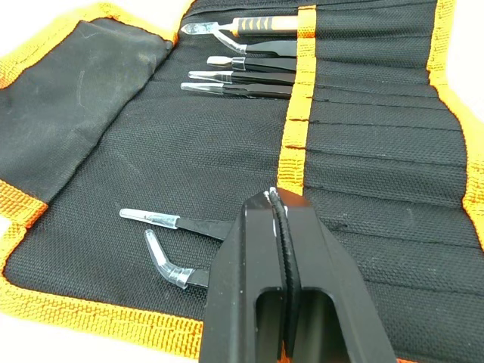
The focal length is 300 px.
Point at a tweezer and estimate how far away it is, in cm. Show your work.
Location: (254, 90)
Edge pixels: (181, 89), (290, 91)
Size in pixels = √((290 − 181)² + (91 − 89)²) = 109 px
Physical size ≈ 5.8 cm
Distance from the camera = focal length × physical size / size in pixels = 300 × 5.8 / 109 = 16.0 cm
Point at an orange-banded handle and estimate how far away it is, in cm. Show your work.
Location: (262, 26)
Edge pixels: (233, 26), (296, 24)
Size in pixels = √((296 − 233)² + (26 − 24)²) = 63 px
Physical size ≈ 3.6 cm
Distance from the camera = focal length × physical size / size in pixels = 300 × 3.6 / 63 = 17.1 cm
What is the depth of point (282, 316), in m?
0.06
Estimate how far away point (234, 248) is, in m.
0.07
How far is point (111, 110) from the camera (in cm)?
14.7
